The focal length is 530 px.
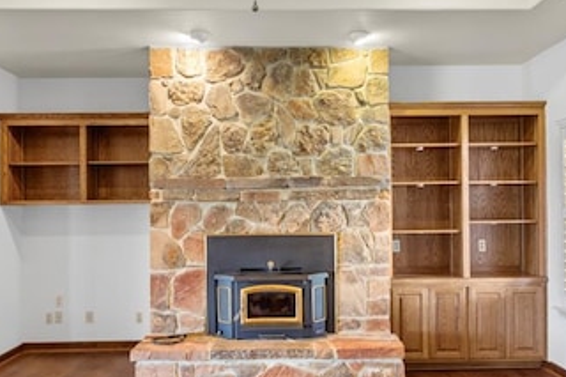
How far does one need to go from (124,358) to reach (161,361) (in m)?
1.43

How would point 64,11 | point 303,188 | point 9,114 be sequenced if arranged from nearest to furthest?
point 64,11 < point 303,188 < point 9,114

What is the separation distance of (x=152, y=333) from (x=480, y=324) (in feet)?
9.33

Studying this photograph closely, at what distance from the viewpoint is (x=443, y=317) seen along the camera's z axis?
4685 mm

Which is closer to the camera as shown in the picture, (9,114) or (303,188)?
(303,188)

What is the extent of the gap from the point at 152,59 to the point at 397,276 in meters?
2.84

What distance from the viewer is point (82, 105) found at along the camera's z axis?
549 centimetres

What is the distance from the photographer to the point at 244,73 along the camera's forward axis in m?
4.42

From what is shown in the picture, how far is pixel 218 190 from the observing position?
4334 mm

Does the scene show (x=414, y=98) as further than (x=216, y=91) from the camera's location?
Yes

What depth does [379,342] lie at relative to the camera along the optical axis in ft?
13.3

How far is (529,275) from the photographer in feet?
15.9

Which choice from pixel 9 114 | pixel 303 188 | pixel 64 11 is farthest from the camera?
pixel 9 114

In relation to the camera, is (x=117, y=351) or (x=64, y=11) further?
(x=117, y=351)

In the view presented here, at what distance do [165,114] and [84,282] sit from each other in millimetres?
2185

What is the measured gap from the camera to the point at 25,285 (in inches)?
213

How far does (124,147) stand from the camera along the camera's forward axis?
18.0ft

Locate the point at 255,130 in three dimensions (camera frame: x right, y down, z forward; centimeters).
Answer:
(-23, -47, 439)

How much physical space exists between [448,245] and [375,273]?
3.86 ft

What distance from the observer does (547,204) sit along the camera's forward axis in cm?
477

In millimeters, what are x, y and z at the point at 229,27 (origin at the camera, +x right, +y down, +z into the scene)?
(-400, -1180, 4000)

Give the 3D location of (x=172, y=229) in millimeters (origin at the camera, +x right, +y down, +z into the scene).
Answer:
(-909, 343, 4364)

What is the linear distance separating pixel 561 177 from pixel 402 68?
175cm
